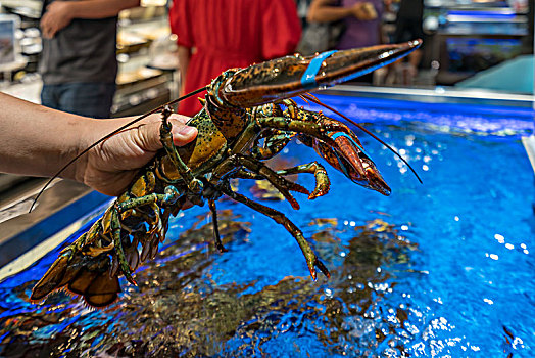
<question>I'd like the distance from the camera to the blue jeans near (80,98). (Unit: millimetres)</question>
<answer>3682 mm</answer>
